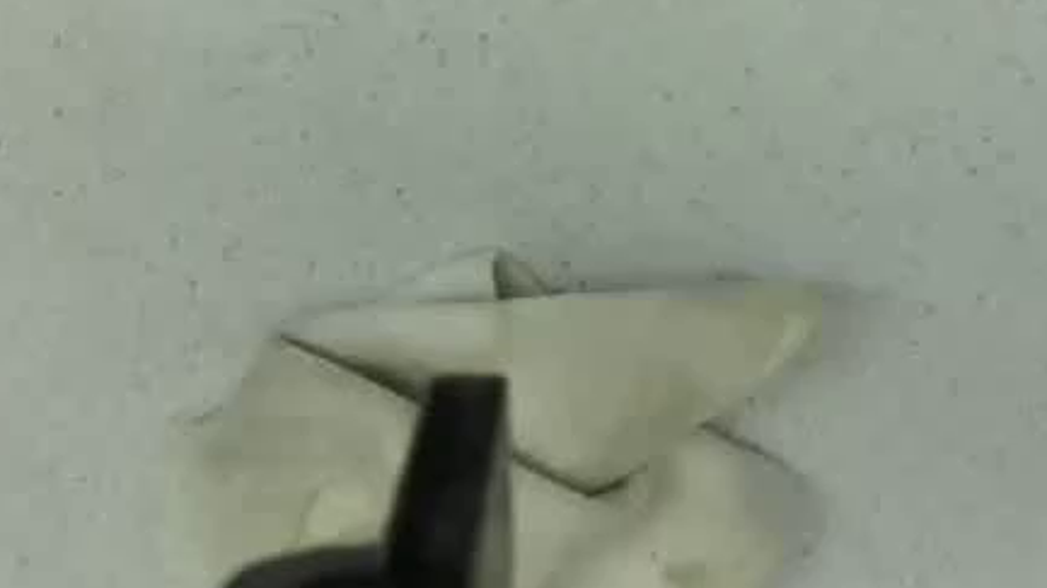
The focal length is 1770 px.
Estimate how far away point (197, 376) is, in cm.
45.4
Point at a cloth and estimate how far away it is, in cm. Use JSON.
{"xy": [656, 514], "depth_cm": 47.4}
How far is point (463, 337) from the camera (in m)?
0.437
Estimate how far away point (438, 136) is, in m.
0.448
